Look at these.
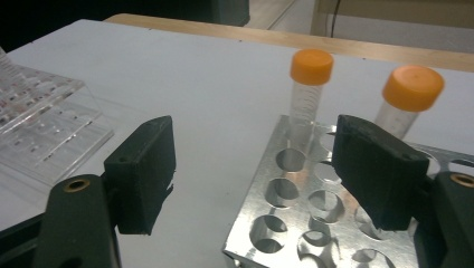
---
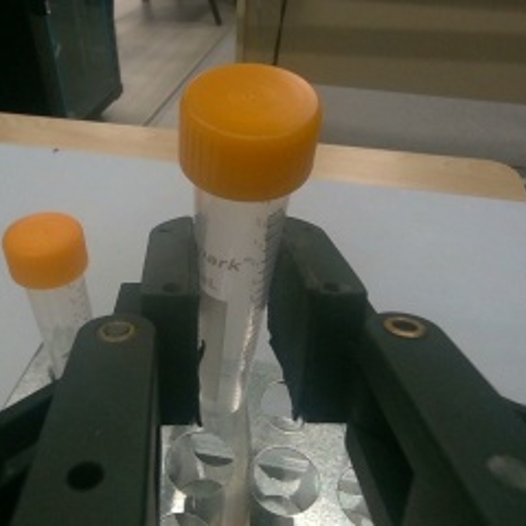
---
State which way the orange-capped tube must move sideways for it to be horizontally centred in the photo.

right

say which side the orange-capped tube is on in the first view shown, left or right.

right

